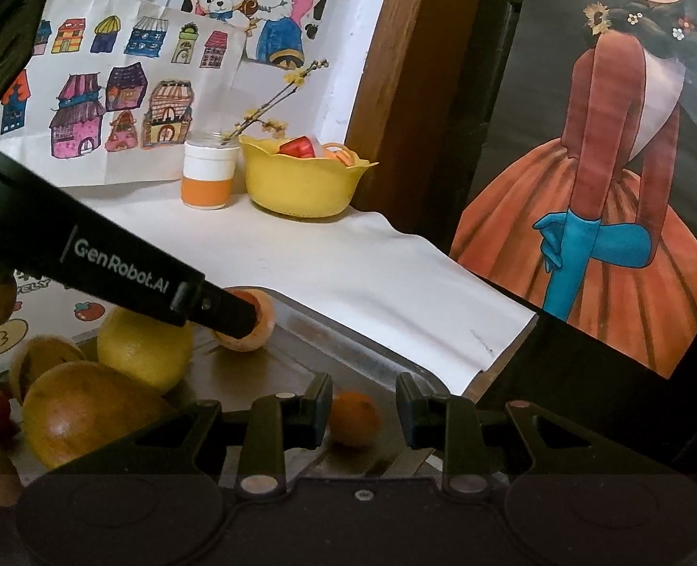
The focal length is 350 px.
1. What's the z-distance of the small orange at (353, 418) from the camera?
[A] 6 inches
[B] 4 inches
A
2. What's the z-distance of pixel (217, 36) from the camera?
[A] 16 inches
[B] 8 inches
A
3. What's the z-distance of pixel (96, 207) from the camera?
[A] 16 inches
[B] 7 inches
A
